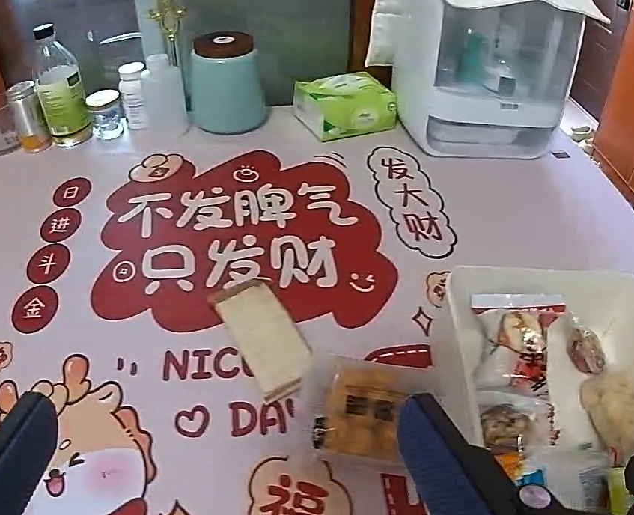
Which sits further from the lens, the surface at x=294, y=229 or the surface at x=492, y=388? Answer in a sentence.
The surface at x=294, y=229, it's more distant.
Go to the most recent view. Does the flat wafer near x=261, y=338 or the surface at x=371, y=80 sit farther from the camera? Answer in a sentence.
The surface at x=371, y=80 is farther.
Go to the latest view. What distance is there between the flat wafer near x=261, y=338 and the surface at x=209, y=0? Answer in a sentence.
My estimate is 0.505 m.
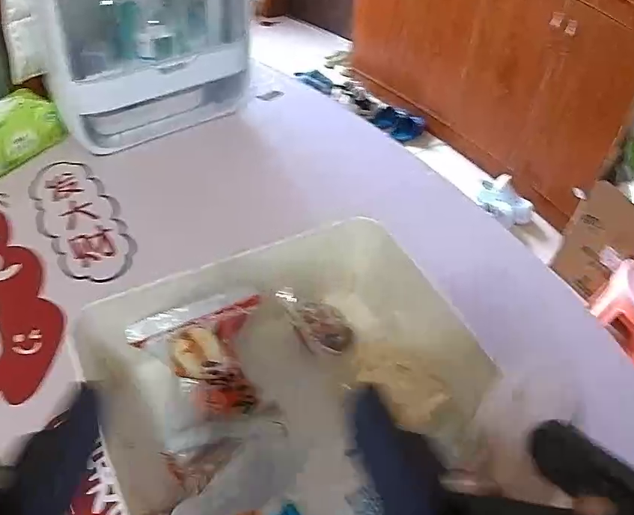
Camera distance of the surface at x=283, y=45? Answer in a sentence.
The surface at x=283, y=45 sits about 2.507 m away.
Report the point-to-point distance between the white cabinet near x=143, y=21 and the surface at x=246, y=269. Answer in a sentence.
It's about 0.316 m.
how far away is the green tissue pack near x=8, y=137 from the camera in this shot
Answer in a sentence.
The depth is 0.436 m.
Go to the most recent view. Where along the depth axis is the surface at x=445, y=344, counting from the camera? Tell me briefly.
0.308 m or so.
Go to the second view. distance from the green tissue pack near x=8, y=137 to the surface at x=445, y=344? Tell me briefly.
About 0.504 m apart.
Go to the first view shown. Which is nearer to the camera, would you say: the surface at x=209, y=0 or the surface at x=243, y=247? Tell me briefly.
Looks like the surface at x=243, y=247.
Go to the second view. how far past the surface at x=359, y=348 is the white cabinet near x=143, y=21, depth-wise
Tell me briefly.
About 0.093 m further away.
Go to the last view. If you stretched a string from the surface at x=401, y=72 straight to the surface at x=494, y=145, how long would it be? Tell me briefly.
Just about 0.530 m.
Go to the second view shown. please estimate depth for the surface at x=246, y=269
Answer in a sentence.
I'd estimate 0.313 m.
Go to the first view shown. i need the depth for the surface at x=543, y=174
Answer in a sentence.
That's 0.623 m.
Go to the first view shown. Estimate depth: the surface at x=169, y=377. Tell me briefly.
0.362 m or so.
